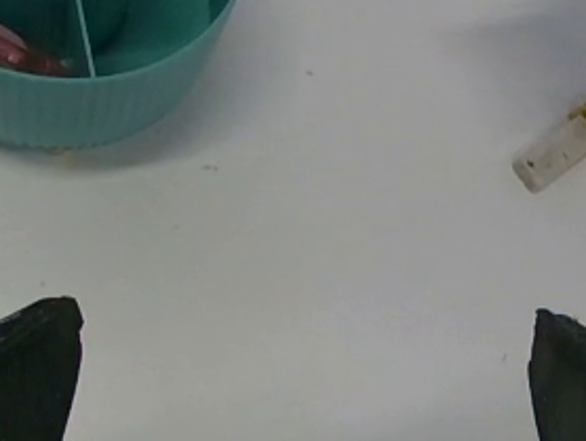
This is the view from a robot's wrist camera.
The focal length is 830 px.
[request] What's the distance to the spot at pixel (x=405, y=47) from the camera position in centimeters?
[reply] Maybe 45.6 cm.
[request] Identify the one closer to the camera: the spot at pixel (x=450, y=83) or the spot at pixel (x=112, y=271).
[reply] The spot at pixel (x=112, y=271).
[request] Let me check the distance from the spot at pixel (x=450, y=83) to the spot at pixel (x=112, y=271). Measure in centimeters.
[reply] Approximately 21.1 cm.
